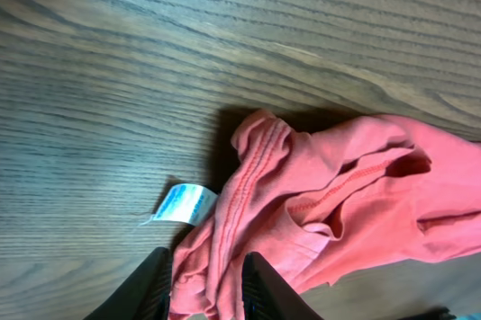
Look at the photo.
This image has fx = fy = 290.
What is the lateral distance, with direction, from the gripper tips to the red cloth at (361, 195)?
a) left: 11.0 cm b) right: 11.0 cm
Answer: b) right: 11.0 cm
State the lateral offset of the white tag with respect to the gripper tips.
Answer: left: 1.4 cm
What is the distance between the camera and the red cloth?
a) 5.5 cm b) 20.9 cm c) 10.7 cm d) 40.7 cm
Answer: b) 20.9 cm
How much more forward travel do the fingers need to be level with the white tag?
a) 16.5 cm b) 9.1 cm c) 5.0 cm
Answer: b) 9.1 cm
